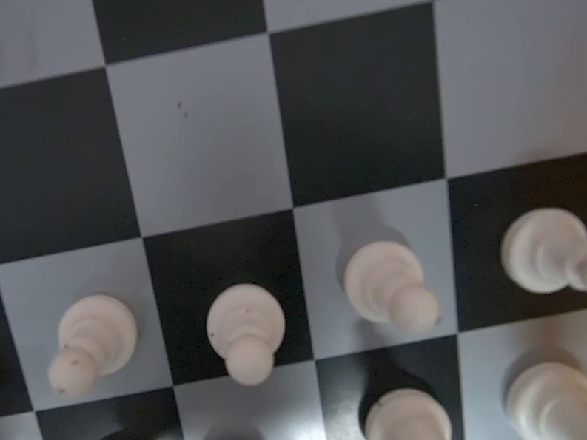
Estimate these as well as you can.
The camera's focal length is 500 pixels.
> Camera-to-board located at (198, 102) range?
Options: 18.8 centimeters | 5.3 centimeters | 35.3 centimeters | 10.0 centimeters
10.0 centimeters
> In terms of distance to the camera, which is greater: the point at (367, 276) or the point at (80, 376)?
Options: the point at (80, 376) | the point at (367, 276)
the point at (367, 276)
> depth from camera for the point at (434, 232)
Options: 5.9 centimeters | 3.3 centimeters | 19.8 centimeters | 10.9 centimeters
10.9 centimeters
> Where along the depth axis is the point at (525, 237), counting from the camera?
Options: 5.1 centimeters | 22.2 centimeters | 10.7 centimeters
10.7 centimeters
